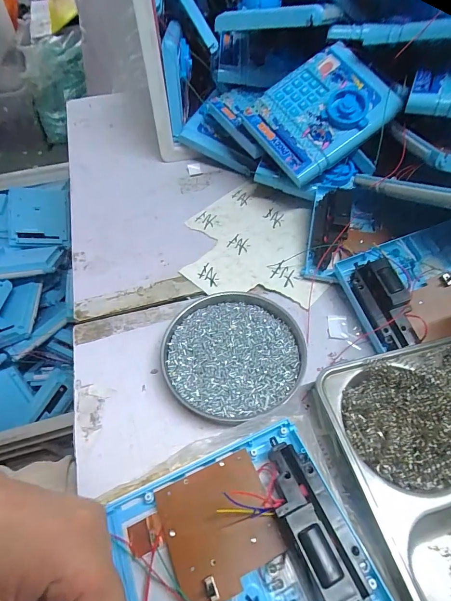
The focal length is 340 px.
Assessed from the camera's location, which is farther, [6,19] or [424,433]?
[6,19]

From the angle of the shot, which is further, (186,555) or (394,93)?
(394,93)

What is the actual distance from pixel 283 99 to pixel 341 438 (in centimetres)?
41.1

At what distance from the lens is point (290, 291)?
0.399 m

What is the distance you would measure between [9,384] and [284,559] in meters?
0.607

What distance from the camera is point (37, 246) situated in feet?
2.676

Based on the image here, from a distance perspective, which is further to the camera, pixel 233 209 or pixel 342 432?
pixel 233 209

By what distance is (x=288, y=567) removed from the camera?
0.219m

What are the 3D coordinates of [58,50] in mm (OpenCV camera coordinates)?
(-823, -1233, 1680)

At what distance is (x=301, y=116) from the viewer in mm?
431

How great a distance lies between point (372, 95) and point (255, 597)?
20.26 inches

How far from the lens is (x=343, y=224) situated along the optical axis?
388 mm

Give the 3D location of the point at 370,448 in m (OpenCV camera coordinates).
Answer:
(0.111, 0.113, 0.260)

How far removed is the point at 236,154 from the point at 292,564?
0.506m

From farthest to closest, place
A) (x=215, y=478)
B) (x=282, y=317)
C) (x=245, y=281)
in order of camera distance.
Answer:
(x=245, y=281)
(x=282, y=317)
(x=215, y=478)

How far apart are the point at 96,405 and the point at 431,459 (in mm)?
284

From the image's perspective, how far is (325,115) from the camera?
0.423 metres

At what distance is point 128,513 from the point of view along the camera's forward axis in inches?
9.55

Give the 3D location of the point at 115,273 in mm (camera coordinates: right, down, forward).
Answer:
(-135, -33, 420)

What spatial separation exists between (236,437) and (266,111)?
15.56 inches

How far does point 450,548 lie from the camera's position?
0.806 feet

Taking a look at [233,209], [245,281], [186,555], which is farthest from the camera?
[233,209]

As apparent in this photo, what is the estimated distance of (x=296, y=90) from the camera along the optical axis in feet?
1.458
